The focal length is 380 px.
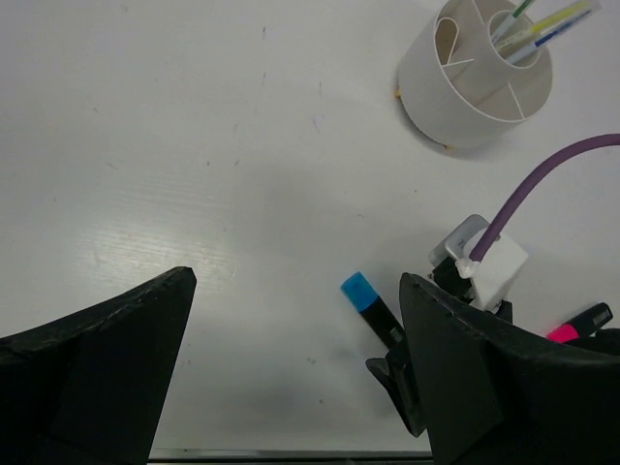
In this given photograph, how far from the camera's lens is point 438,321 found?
0.338 ft

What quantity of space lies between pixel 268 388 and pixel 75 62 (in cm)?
36.3

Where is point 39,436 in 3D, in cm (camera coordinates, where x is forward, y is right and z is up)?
(7.0, -5.0, -3.7)

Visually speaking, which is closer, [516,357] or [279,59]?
[516,357]

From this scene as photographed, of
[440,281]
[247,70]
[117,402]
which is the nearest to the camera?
[117,402]

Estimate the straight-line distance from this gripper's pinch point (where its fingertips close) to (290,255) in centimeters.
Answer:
23.9

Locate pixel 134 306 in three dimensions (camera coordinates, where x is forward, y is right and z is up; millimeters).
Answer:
(102, -48, -19)

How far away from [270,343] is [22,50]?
0.36m

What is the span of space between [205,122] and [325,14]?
0.666 feet

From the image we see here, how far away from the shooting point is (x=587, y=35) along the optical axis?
22.44 inches

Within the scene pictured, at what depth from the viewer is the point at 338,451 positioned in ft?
1.21

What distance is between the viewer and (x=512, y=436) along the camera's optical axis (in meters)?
0.07

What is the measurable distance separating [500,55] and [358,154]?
6.85 inches

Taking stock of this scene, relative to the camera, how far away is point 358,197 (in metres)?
0.42

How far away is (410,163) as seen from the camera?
1.462 ft

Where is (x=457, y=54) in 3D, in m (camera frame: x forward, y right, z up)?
(0.393, 0.154, 0.189)

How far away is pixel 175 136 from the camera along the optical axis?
375 millimetres

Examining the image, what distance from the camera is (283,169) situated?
40.1 centimetres

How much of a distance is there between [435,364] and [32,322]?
0.34m

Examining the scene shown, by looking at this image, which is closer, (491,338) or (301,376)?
(491,338)

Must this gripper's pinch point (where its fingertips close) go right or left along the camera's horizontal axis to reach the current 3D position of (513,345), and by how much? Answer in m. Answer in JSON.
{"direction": "right", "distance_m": 0.047}

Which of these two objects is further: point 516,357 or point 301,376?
point 301,376

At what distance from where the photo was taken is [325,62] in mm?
436

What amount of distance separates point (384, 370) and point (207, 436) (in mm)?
176

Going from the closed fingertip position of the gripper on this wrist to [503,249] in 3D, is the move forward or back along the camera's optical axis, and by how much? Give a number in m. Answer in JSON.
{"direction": "forward", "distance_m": 0.088}

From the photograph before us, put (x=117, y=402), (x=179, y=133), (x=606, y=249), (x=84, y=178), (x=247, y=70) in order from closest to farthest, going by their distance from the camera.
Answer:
(x=117, y=402) → (x=84, y=178) → (x=179, y=133) → (x=247, y=70) → (x=606, y=249)

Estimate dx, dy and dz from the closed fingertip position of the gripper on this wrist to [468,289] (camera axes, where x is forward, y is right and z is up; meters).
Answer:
(0.082, 0.103, -0.016)
